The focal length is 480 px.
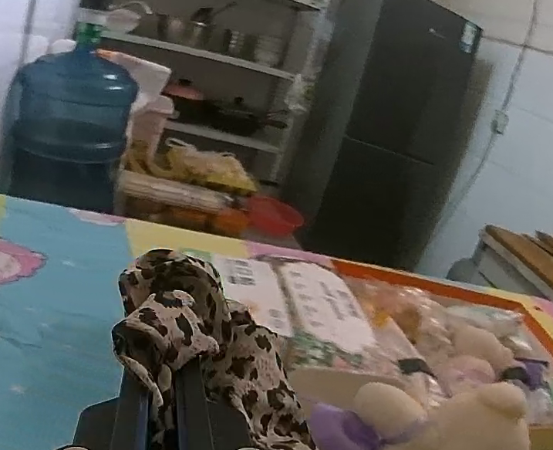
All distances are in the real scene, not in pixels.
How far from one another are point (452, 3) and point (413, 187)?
1.207 m

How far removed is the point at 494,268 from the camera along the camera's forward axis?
1.412 meters

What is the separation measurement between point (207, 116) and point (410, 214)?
1.131 m

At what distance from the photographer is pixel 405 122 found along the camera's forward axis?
2.148m

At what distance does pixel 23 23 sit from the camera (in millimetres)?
824

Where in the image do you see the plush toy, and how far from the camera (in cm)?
[462,439], 14.6 cm

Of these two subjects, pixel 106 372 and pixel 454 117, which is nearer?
pixel 106 372

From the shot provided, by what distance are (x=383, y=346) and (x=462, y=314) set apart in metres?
0.195

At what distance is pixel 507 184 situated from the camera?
2060 millimetres

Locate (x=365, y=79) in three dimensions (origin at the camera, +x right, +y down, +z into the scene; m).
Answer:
(0.413, -0.628, 2.010)

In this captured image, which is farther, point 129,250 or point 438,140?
point 438,140

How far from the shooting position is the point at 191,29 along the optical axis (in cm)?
200.5

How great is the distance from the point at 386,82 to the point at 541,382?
6.043 feet

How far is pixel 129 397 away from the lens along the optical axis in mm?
94

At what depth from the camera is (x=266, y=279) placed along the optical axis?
31.7 cm

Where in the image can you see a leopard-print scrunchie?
(215, 339)

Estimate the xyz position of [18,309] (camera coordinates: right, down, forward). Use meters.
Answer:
(-0.181, 0.061, 0.298)

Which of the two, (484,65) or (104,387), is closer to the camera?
(104,387)

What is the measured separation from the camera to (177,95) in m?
2.035
